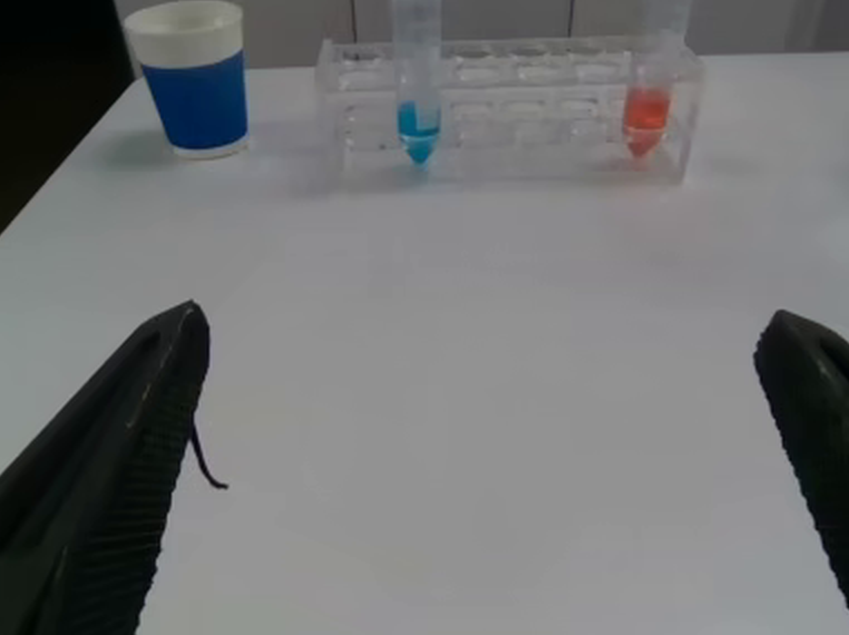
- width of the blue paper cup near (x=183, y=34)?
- It's about 6.3 cm across.
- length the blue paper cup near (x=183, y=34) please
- Maybe 10.7 cm.
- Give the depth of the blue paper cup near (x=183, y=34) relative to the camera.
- 45.6 cm, roughly.
